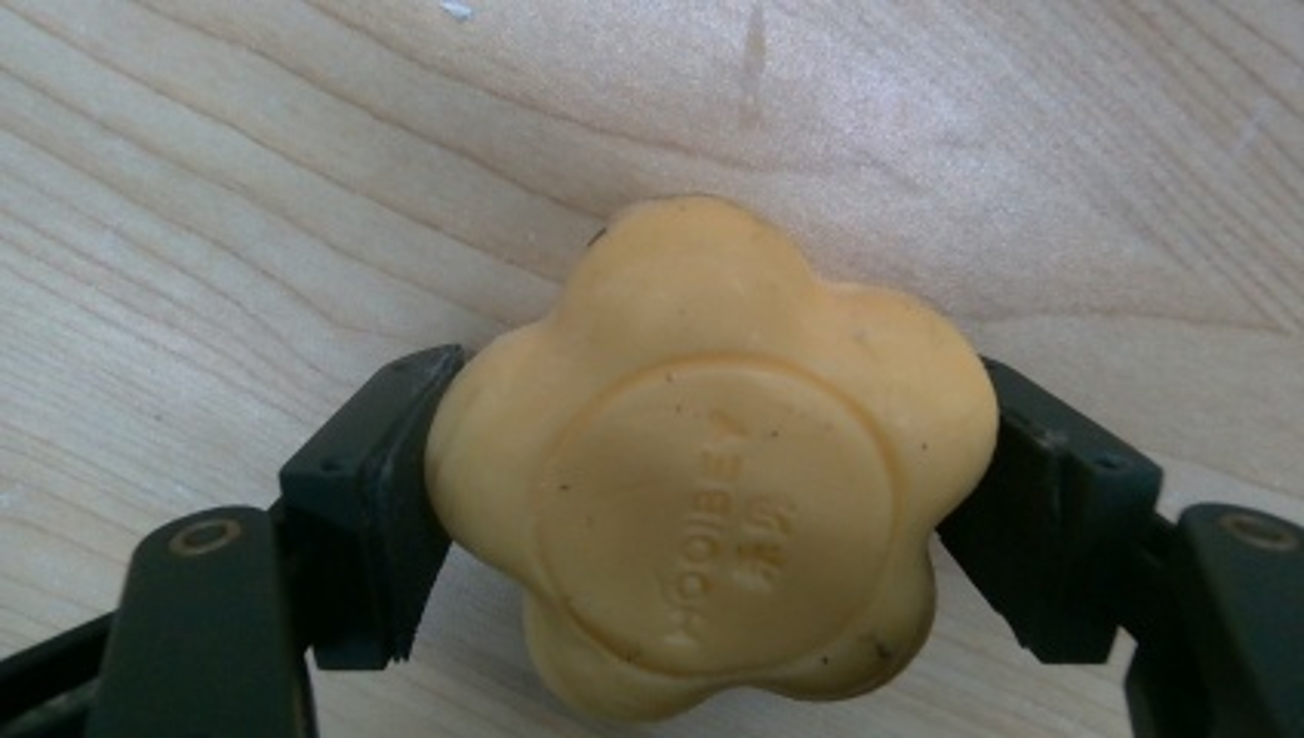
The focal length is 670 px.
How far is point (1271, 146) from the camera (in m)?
0.092
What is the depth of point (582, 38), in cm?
9.0
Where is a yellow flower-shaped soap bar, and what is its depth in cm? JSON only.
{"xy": [711, 441], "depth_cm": 5.8}
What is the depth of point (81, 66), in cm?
9.1
